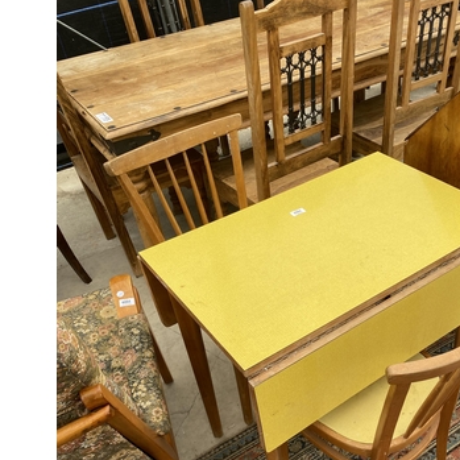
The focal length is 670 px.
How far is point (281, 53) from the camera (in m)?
1.88
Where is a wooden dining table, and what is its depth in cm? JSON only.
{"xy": [327, 290], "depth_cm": 149.4}
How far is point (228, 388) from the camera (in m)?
2.14
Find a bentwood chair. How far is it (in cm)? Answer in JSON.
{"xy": [414, 401], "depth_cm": 161.7}
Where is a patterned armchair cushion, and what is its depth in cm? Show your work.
Position in the image: (119, 353)
Edge pixels: (79, 297), (170, 429)
Size in the image = sqrt((170 - 79)^2 + (429 - 297)^2) = 160 px
Real size: about 42.0 cm
Depth = focal length * real size / size in the image = 670 * 42.0 / 160 = 175.9 cm
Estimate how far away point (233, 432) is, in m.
2.00
